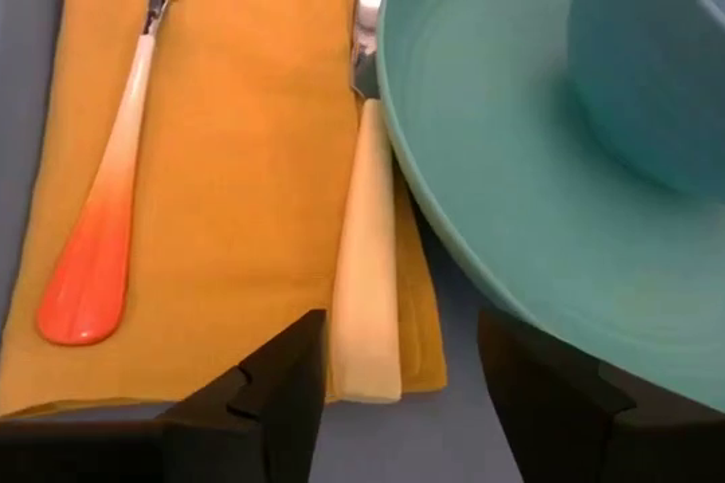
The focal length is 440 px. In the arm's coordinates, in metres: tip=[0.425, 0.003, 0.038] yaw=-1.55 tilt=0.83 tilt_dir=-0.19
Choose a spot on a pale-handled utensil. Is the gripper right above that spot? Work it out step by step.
Pale-handled utensil: at (367, 262)
Spot straight below the gripper: (388, 331)
Gap right in the picture ≈ -0.006 m
Gap up in the picture ≈ 0.020 m
Picture right, in the arm's axes = (cos(yaw), sin(yaw)) = (cos(-1.55), sin(-1.55)) = (0.021, -1.000)
Picture up, in the arm's axes = (-sin(yaw), cos(yaw)) = (1.000, 0.021)
Move = gap right × picture right + gap up × picture up = -0.006 × (0.021, -1.000) + 0.020 × (1.000, 0.021) = (0.020, 0.006) m
New position = tip + move = (0.425, 0.003) + (0.020, 0.006) = (0.445, 0.009) m
Distance to move = √(0.020² + 0.006²) = 0.021 m
Lined up (within 0.02 m)? 0.021 ≥ 0.02, so no
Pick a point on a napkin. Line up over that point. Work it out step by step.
Napkin: at (235, 188)
Spot straight below the gripper: (388, 331)
Gap right in the picture ≈ -0.048 m
Gap up in the picture ≈ 0.053 m
Picture right, in the arm's axes = (cos(yaw), sin(yaw)) = (cos(-1.55), sin(-1.55)) = (0.021, -1.000)
Picture up, in the arm's axes = (-sin(yaw), cos(yaw)) = (1.000, 0.021)
Move = gap right × picture right + gap up × picture up = -0.048 × (0.021, -1.000) + 0.053 × (1.000, 0.021) = (0.052, 0.049) m
New position = tip + move = (0.425, 0.003) + (0.052, 0.049) = (0.477, 0.052) m
Distance to move = √(0.052² + 0.049²) = 0.071 m
Lined up already (within 0.02 m)? 0.071 ≥ 0.02, so no
